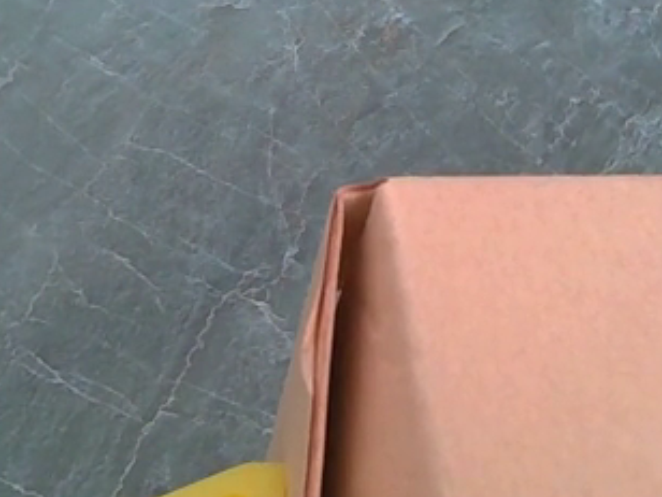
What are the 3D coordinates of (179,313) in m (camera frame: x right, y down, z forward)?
(-0.029, 0.012, 0.160)

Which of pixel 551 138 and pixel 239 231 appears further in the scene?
pixel 551 138

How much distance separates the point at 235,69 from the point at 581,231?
0.431 feet

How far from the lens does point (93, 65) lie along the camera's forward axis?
17.4 cm

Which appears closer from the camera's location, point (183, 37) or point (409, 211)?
point (409, 211)

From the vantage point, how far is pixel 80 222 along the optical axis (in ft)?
0.527

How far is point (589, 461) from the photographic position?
0.175 ft

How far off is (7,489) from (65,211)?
5.1cm

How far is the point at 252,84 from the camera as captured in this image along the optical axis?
184 mm

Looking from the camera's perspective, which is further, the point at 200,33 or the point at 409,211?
the point at 200,33

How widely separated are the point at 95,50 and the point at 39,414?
76 millimetres

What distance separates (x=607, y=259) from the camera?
0.207 feet

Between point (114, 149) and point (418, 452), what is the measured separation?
128 millimetres

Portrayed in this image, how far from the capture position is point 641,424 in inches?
2.17

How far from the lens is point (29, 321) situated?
0.151m

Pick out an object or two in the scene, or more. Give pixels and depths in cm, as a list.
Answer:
- flat panel [656, 444]: 5.4 cm

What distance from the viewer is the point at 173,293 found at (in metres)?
0.161

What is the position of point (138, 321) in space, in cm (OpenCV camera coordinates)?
(-3.6, 1.3, 15.7)
